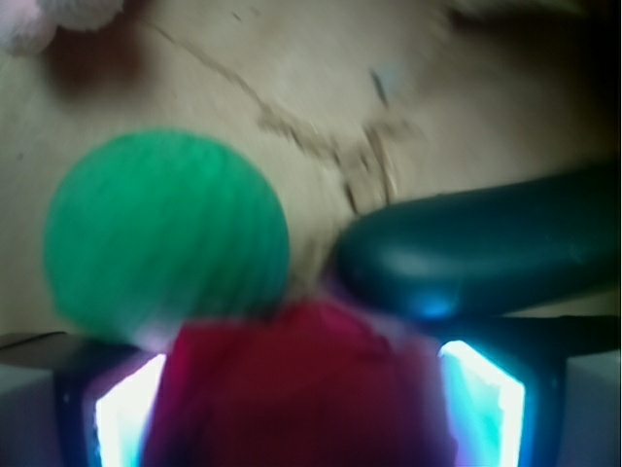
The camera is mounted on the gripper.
- What is the depth value of the spot at [477, 55]?
- 8.3 cm
- How far back from the lens is the spot at [485, 130]?
- 8.3 cm
- Work out how far the spot at [423, 64] is from the camera's viewpoint.
- 8.4 cm
- What's the range from the camera to the spot at [552, 122]?
- 8.1 cm
- Are the camera and the spot at [523, 95] separated by more than 17 cm? (yes/no)
- no
- What is the depth value of the spot at [250, 39]?
- 8.2 cm
